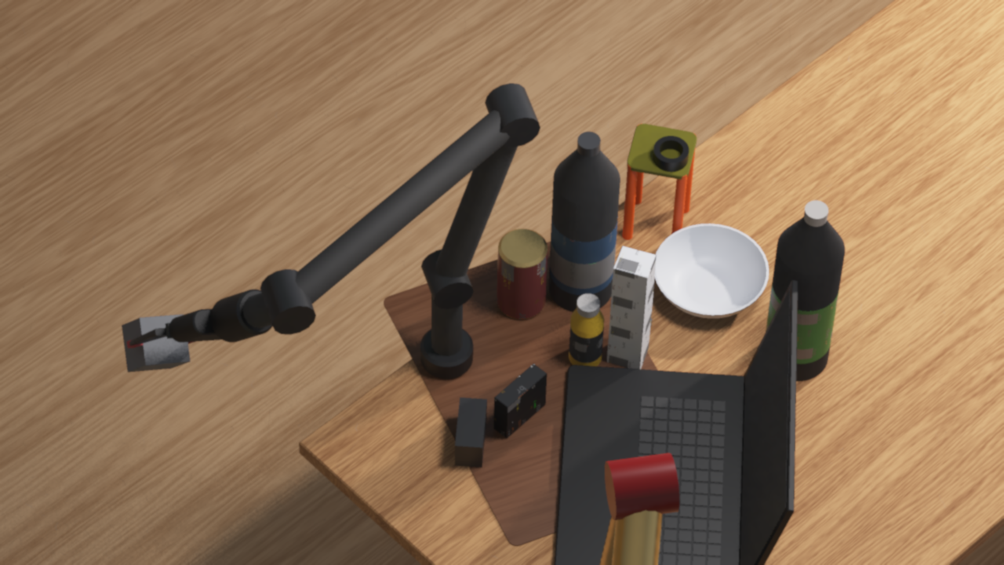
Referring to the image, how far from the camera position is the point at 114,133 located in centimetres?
552.3

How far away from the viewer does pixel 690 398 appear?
442.3 centimetres

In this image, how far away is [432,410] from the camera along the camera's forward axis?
174.06 inches

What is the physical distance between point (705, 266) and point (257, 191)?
1120mm

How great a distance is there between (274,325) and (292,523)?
3.691ft

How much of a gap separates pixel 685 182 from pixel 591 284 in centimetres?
18.8

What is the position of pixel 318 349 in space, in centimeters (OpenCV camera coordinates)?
(-29.0, 10.6, 525.9)

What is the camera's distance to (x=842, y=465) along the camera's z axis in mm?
4378

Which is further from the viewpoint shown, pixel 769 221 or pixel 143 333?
pixel 769 221

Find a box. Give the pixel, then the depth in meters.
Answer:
(631, 308), 4.362 meters

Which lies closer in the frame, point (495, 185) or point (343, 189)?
point (495, 185)

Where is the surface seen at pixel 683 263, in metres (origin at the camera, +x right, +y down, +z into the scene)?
(0.249, -0.026, 4.567)

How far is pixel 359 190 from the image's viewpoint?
17.907 ft

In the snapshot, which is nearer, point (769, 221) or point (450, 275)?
point (450, 275)

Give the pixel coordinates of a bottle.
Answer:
(587, 332)

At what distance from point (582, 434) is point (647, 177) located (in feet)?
3.832

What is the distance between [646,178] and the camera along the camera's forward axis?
17.989 ft

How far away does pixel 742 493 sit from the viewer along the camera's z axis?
432.0 cm

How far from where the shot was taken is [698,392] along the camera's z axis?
14.531 feet
